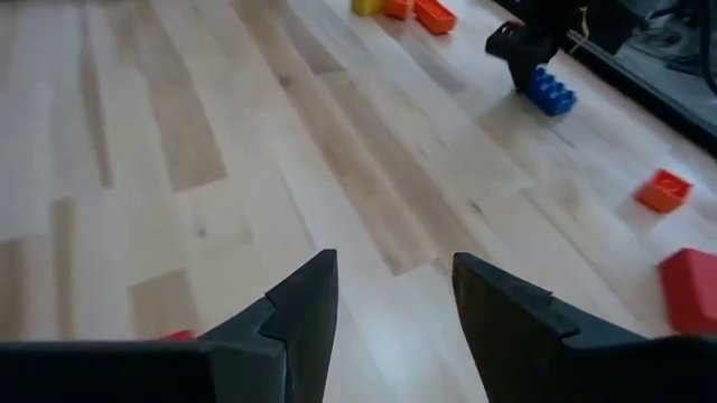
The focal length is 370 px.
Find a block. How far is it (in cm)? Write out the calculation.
Pixel: (663, 194)
Edge pixels: (653, 209), (674, 174)
Size in pixels = sqrt((674 - 653)**2 + (209 - 174)**2) = 41 px
Physical size ~ 3.9 cm
Depth = focal length * physical size / size in pixels = 370 * 3.9 / 41 = 35.2 cm
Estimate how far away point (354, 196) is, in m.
0.322
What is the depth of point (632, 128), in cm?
42.4
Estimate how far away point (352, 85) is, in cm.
42.2
